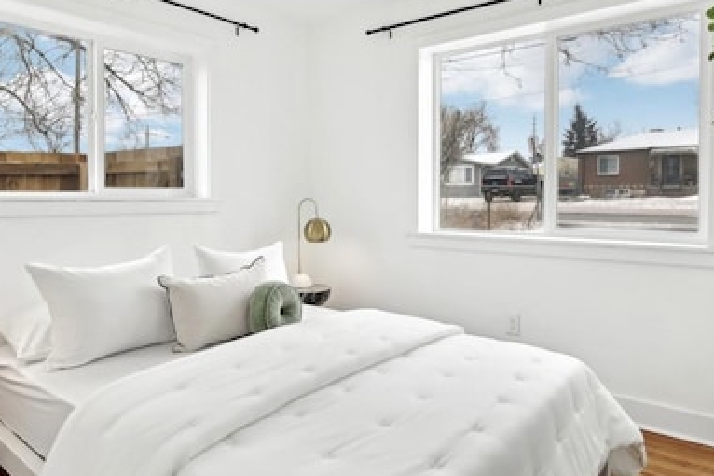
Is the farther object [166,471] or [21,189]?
[21,189]

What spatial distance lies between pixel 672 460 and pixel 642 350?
0.52m

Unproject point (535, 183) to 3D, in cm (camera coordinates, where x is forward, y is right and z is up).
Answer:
(331, 107, 33)

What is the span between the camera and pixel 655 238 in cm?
292

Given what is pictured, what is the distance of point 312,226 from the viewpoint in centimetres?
377

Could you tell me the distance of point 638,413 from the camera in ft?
9.56

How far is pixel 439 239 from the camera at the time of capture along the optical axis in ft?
11.5

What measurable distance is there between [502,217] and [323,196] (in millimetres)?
1342

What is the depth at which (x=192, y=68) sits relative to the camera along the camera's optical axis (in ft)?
11.4

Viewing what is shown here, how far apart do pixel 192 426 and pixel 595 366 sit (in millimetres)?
2286

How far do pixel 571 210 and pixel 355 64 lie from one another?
178 centimetres

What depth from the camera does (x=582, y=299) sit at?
302 cm

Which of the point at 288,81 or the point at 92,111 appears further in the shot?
the point at 288,81

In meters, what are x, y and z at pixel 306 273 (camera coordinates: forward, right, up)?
(4.20, -0.40, -0.26)

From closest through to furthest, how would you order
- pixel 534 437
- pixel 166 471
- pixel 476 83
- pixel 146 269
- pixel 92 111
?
1. pixel 166 471
2. pixel 534 437
3. pixel 146 269
4. pixel 92 111
5. pixel 476 83

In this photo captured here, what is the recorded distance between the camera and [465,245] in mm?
3416

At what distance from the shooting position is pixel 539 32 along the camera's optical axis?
3194 millimetres

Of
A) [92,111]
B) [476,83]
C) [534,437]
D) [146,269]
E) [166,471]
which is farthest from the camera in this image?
[476,83]

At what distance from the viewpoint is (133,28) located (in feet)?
9.78

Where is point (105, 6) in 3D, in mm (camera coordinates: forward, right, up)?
(2840, -1379, 1269)

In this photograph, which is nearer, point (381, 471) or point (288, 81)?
point (381, 471)

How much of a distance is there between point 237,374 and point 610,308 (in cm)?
204

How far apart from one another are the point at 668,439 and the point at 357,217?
220 cm
